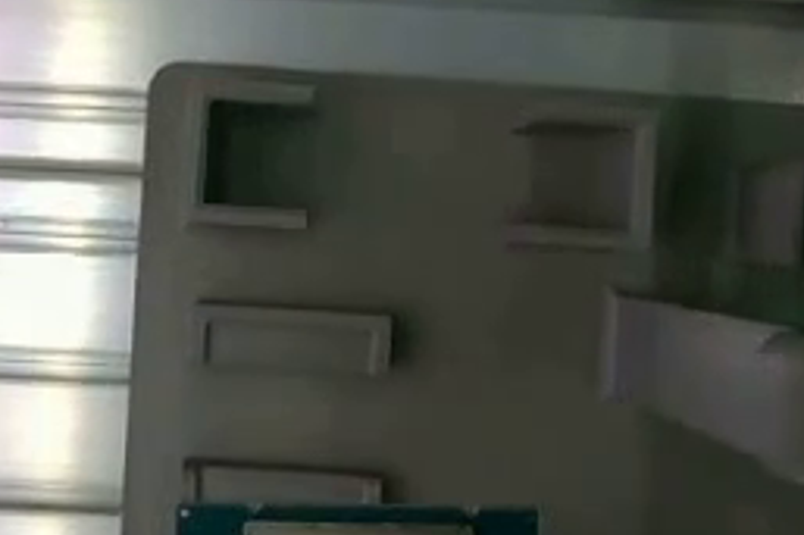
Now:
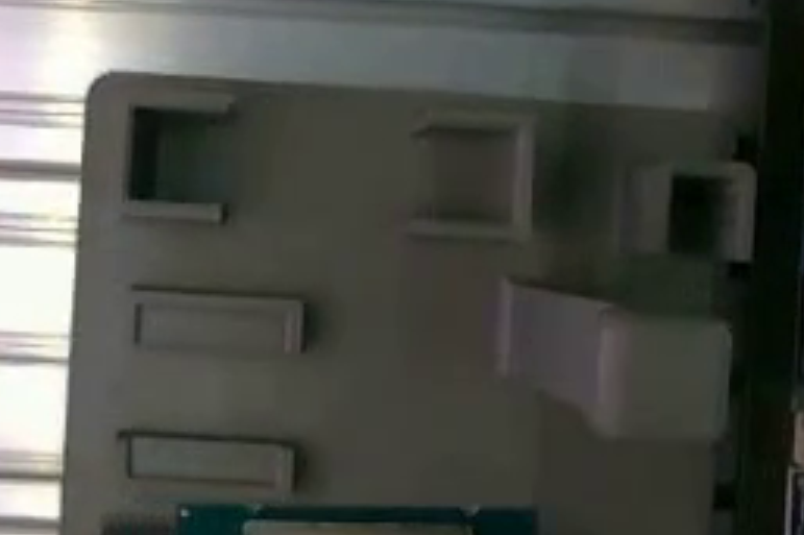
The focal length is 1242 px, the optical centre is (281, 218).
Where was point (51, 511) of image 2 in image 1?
out of view
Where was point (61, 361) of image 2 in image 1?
[120, 382]
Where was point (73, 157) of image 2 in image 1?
[132, 157]
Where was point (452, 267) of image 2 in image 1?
[551, 278]
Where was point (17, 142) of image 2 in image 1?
[68, 140]
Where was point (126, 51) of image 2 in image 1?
[191, 39]
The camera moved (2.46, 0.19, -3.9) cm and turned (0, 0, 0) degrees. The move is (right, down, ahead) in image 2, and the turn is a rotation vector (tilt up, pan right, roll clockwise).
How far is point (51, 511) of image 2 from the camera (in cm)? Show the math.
Match in image 1: out of view, so can't triangulate
Depth by eye ≈ 41.5 cm
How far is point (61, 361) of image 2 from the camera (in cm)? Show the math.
Match in image 1: (120, 382)
Lens distortion: small
With the camera's turn undone = (120, 382) rotated by (0, 0, 0) degrees = (120, 382)
Parallax in x = 120 - 61 = 59 px
Pixels from centre = 120 - 281 = -161 px
Depth = (focal length · move right - pixels from centre · move ahead) / parallax = (1242 · 2.46 - (-161) · (-3.9)) / 59 = (3055.32 - 627.9) / 59 = 2427.42 / 59 = 41.1 cm
